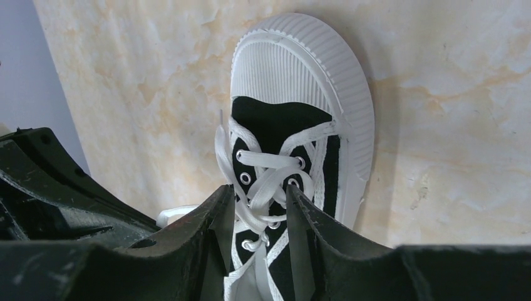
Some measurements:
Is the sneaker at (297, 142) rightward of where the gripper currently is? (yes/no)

Yes

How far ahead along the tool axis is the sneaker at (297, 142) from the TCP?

Roughly 1 in

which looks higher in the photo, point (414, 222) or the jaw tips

The jaw tips

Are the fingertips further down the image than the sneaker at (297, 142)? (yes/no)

Yes

